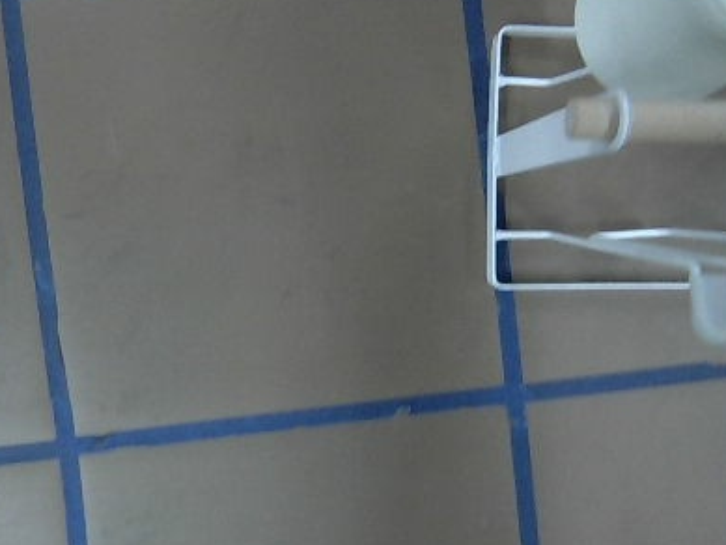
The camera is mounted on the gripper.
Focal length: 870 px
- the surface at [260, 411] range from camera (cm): 45.4
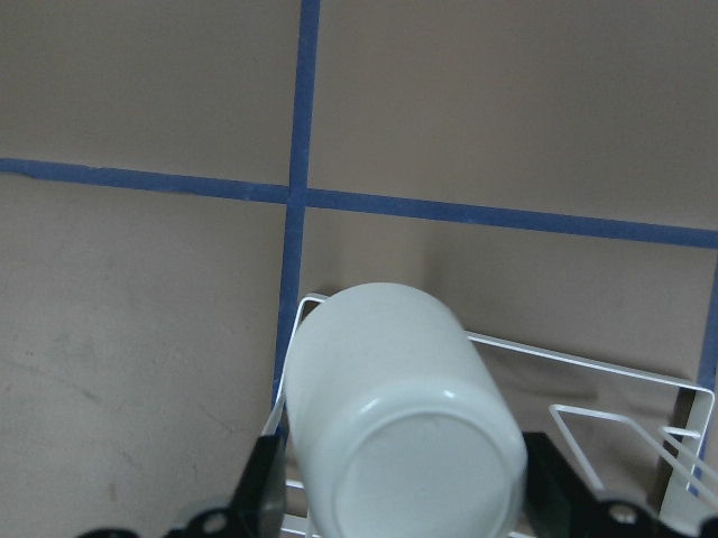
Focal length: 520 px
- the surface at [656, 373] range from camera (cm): 28.4
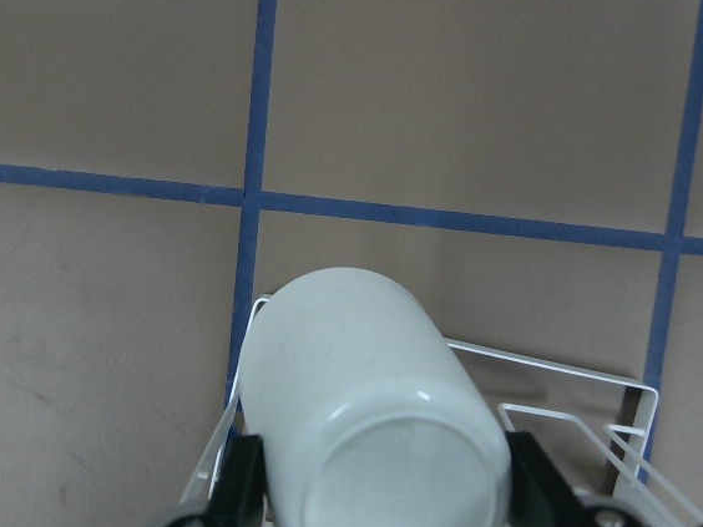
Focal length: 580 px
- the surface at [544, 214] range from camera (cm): 32.0
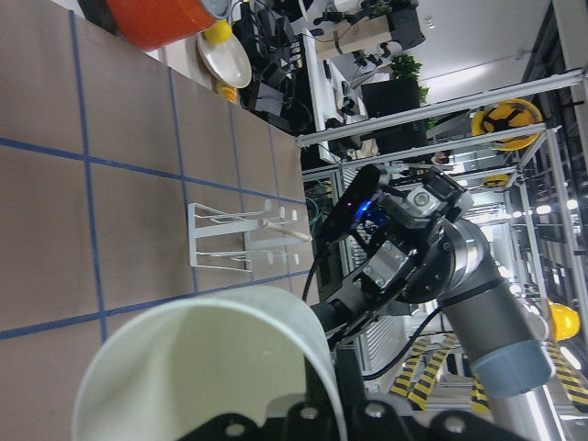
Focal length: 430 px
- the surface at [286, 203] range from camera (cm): 136.2
